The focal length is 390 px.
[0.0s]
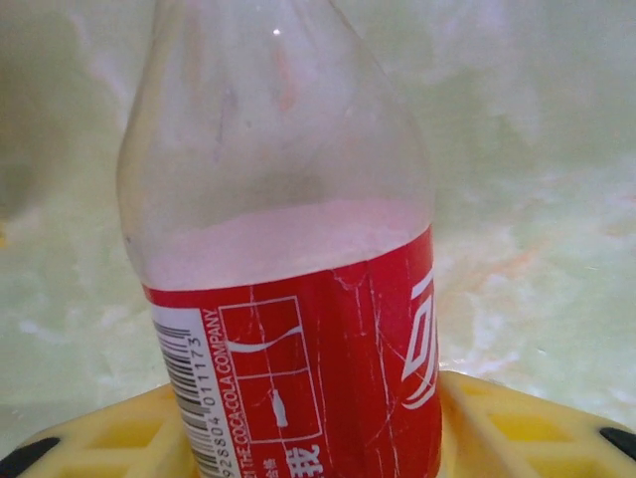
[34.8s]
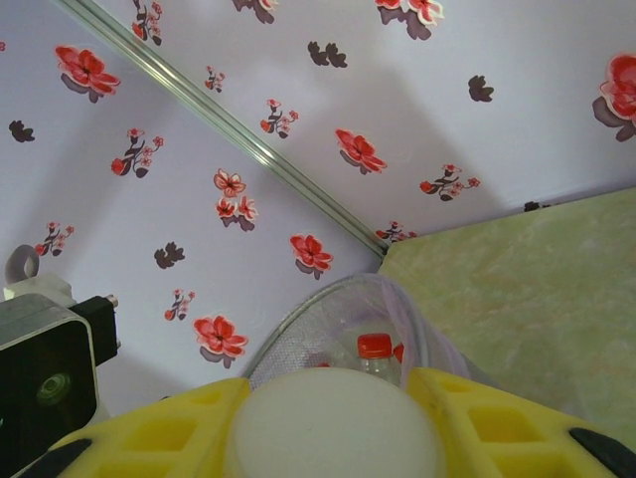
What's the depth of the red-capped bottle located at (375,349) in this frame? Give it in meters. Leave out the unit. 0.339
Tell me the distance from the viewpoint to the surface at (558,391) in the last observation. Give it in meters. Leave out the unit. 0.422
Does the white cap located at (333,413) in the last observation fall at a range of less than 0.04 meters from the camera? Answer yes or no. no
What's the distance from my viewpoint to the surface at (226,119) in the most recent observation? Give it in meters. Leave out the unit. 0.832
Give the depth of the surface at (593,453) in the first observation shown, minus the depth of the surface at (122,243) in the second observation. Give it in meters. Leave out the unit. -0.665
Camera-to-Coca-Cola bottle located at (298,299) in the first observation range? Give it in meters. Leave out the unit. 0.056
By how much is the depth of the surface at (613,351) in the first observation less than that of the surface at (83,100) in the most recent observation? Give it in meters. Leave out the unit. 0.585
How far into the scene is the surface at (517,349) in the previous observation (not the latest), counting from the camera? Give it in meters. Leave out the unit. 0.141
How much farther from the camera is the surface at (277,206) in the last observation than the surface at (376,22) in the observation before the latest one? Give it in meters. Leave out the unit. 0.762
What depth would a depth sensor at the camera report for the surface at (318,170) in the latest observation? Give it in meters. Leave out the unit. 0.851
